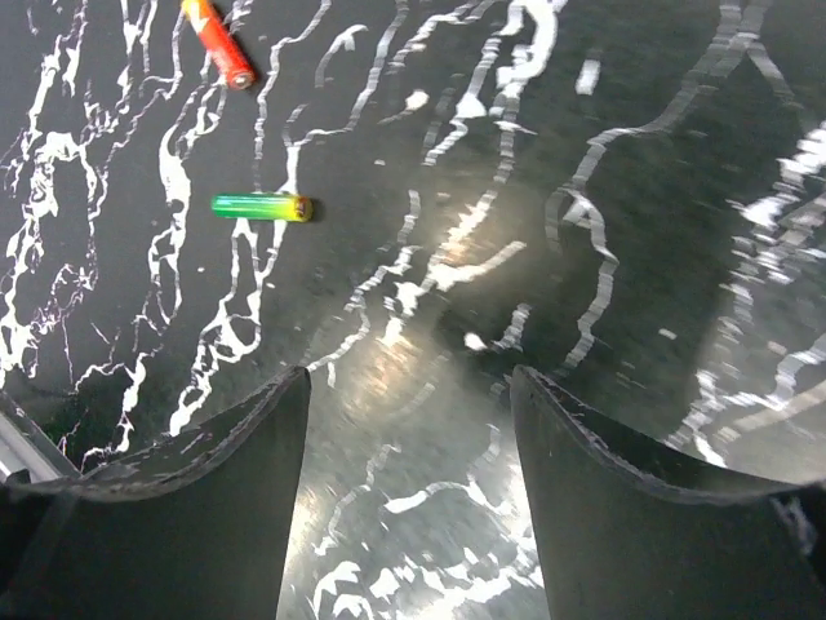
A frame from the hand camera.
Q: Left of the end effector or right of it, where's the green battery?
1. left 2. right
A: 1.
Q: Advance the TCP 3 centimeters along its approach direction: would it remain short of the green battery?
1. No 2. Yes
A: 2.
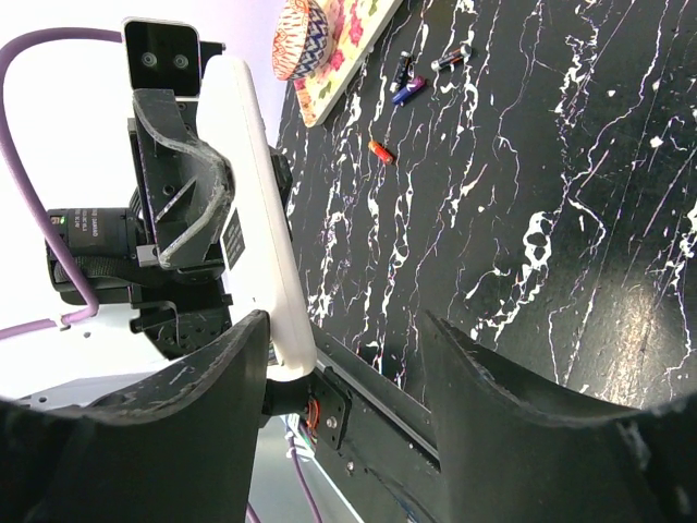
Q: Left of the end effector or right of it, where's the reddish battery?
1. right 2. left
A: 1.
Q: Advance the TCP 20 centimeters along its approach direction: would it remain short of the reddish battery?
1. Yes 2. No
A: 1.
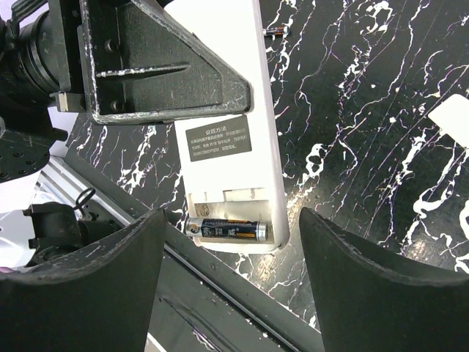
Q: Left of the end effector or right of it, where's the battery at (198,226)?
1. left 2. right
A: 1.
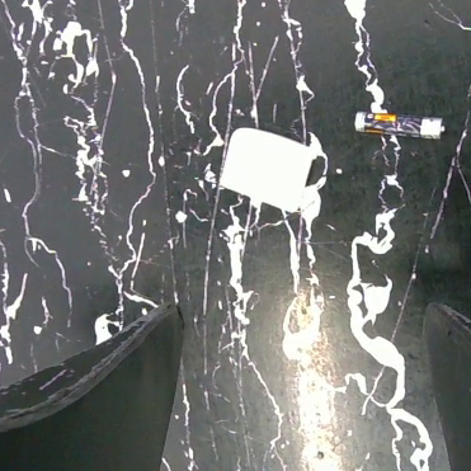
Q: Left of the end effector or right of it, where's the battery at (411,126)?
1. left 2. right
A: 2.
